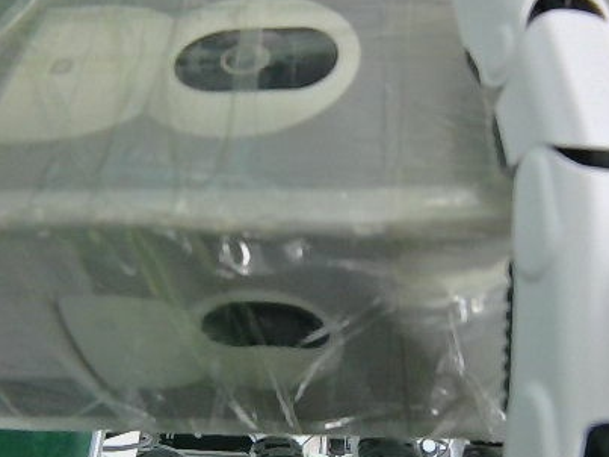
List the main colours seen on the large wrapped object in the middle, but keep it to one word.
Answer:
Grey
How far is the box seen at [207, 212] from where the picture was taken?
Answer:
About 176 mm from the camera.
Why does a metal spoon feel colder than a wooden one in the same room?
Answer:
Metal conducts heat away from your hand faster than wood does, so it feels colder even at the same temperature.
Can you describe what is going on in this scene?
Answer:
A close-up view shows a grey package with pale rounded shapes and dark ovals printed on it, covered in shiny, wrinkled clear plastic. White jointed parts, probably from a robot's gripper, are beside it on the right. A bit of green and some dark and shiny items can be seen along the bottom edge.
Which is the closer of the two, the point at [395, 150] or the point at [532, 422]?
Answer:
The point at [532, 422] is nearer the lens.
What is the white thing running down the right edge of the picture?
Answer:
It looks like a jointed white robot finger or gripper part.
